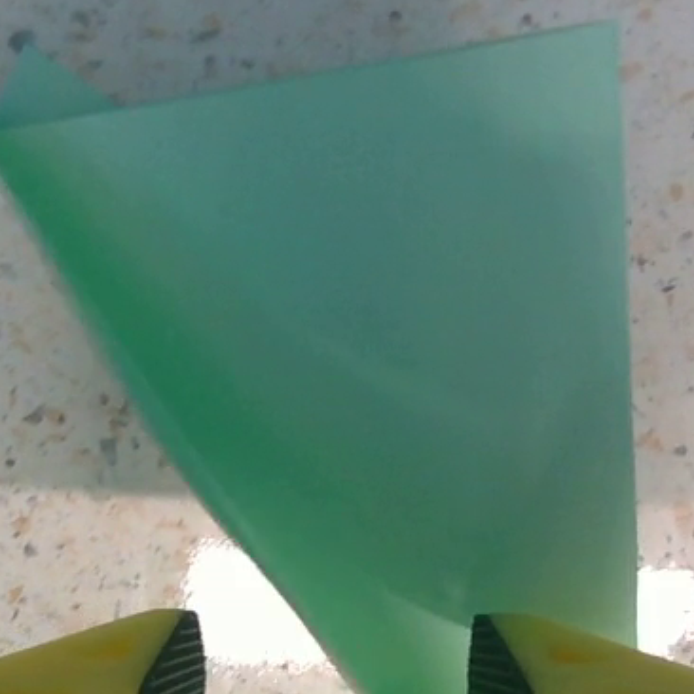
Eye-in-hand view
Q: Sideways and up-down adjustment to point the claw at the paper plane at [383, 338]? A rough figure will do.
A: 1 cm right, 3 cm up
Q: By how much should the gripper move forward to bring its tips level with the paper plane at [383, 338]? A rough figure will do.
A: 3 cm
